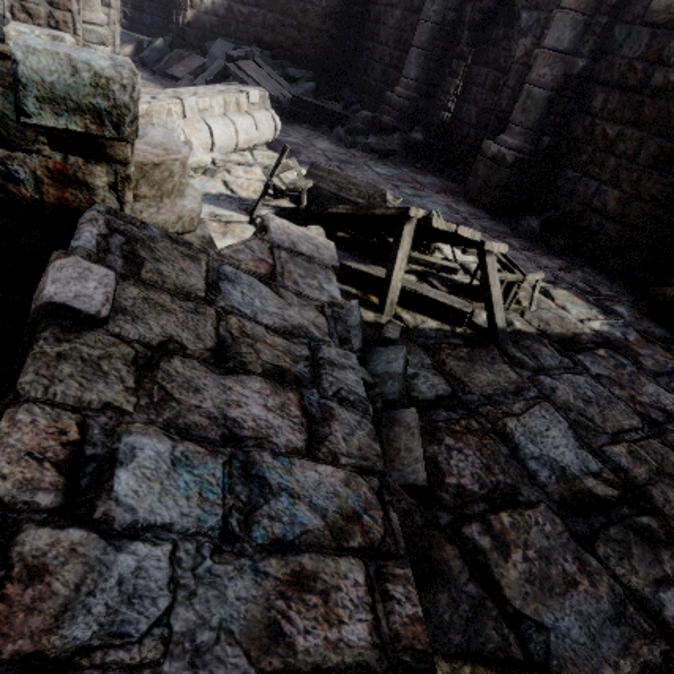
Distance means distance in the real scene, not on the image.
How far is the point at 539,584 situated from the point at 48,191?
3441mm

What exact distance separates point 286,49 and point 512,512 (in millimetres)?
17179

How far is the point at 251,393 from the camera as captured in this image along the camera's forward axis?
6.00ft

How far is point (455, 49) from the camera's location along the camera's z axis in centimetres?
1278

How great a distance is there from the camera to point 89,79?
2072 mm

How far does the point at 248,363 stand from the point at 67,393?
26.4 inches

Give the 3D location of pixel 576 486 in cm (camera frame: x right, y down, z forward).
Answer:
(186, 118, 394)

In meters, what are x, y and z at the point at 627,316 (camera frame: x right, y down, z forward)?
(4.19, -0.28, 7.43)

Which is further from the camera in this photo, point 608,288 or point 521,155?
point 521,155

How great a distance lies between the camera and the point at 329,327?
2432mm

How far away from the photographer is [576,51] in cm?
948

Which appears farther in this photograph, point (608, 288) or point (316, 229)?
point (608, 288)

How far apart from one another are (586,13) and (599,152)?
7.79 ft

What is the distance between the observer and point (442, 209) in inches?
398

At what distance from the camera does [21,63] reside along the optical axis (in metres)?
1.96

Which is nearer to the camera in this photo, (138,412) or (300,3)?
(138,412)

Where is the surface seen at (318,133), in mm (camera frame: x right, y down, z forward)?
(-512, -5261, 13308)

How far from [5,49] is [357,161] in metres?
10.3

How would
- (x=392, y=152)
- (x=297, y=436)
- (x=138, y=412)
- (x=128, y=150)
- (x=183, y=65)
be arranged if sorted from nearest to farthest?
1. (x=138, y=412)
2. (x=297, y=436)
3. (x=128, y=150)
4. (x=392, y=152)
5. (x=183, y=65)

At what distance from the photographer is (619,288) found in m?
8.52

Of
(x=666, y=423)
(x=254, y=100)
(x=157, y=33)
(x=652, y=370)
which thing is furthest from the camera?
(x=157, y=33)

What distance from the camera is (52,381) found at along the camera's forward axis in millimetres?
1427

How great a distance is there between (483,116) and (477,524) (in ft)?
37.2
